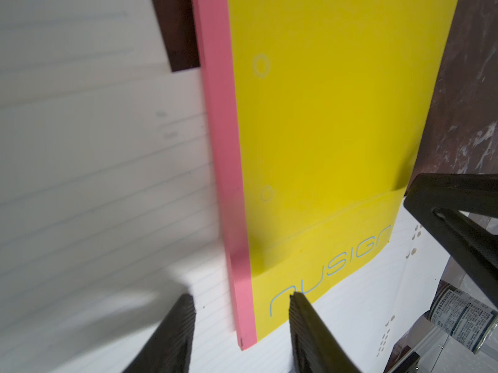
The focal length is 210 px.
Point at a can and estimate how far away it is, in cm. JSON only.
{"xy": [466, 319], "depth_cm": 33.1}
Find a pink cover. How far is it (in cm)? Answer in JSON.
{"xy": [215, 44], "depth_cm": 6.5}
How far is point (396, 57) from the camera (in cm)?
10.8
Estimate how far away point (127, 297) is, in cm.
8.5
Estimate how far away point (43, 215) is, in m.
0.064
